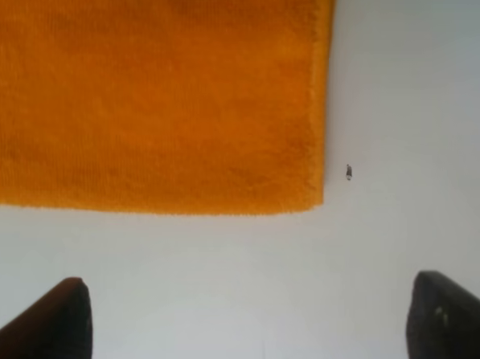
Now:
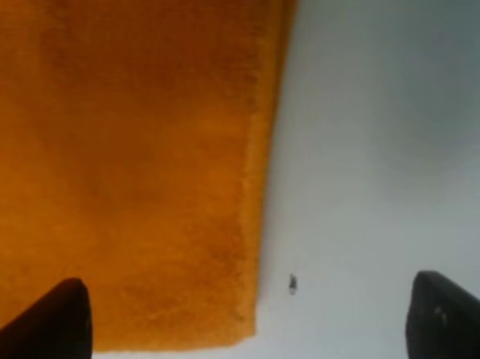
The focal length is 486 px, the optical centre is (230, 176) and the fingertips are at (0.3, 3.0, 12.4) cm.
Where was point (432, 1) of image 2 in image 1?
out of view
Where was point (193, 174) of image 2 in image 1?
[275, 87]
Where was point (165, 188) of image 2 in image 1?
[255, 98]
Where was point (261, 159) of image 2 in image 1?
[322, 74]
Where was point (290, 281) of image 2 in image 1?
[347, 170]
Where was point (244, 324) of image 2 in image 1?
[315, 192]
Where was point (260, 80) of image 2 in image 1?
[319, 17]
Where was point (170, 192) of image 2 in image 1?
[259, 101]
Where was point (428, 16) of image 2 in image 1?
out of view
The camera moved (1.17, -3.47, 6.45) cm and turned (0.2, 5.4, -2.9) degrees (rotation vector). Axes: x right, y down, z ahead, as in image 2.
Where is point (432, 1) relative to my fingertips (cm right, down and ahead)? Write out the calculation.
Same point in image 1: out of view, so can't triangulate
Depth ~ 13.1 cm
Right of the camera = (x - centre x) * depth / focal length = (432 - 230) * 13.1 / 486 = 5.4 cm
Down from the camera = (y - centre y) * depth / focal length = (1 - 176) * 13.1 / 486 = -4.7 cm
Offset = (right, down, depth) - fingertips = (5.4, -4.7, 13.1) - (0.3, 3.0, 12.4) = (5.1, -7.7, 0.7) cm
Between the fingers? no
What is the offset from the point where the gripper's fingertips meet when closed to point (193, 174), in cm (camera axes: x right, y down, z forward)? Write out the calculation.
Same point in image 1: (275, 87)
Lens distortion: small
Without the rotation = (275, 87) rotated by (-0.2, -5.4, 2.9) degrees = (233, 90)
Shift in y = 90 - 174 = -84 px
Pixels from centre = 90 - 176 = -86 px
Depth = (focal length * move down - pixels from centre * move ahead) / shift = (486 * (-3.47) - (-86) * 6.45) / (-84) = (-1686.42 - (-554.7)) / (-84) = -1131.72 / (-84) = 13.5 cm
Right of the camera = (x - centre x) * depth / focal length = (193 - 230) * 13.5 / 486 = -1.0 cm
Down from the camera = (y - centre y) * depth / focal length = (174 - 176) * 13.5 / 486 = -0.1 cm
Offset = (right, down, depth) - fingertips = (-1.0, -0.1, 13.5) - (0.3, 3.0, 12.4) = (-1.3, -3.1, 1.1) cm
Between the fingers? no
